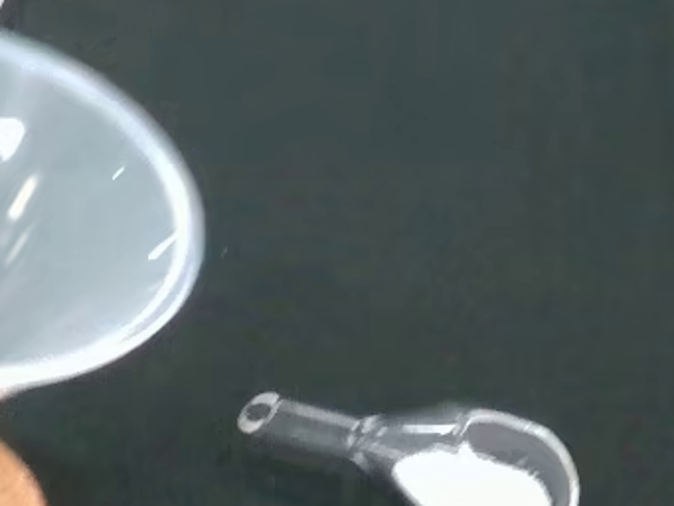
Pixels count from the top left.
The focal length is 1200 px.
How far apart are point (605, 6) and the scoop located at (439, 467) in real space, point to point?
The distance is about 28.2 cm.

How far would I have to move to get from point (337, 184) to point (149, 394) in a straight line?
I get 11.6 cm.

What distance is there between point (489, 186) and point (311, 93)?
I'd say 7.8 cm.

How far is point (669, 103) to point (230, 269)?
About 23.2 cm, straight-line.

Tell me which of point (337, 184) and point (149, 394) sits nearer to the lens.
Point (149, 394) is in front.

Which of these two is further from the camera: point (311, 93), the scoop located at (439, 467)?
Point (311, 93) is the more distant one.

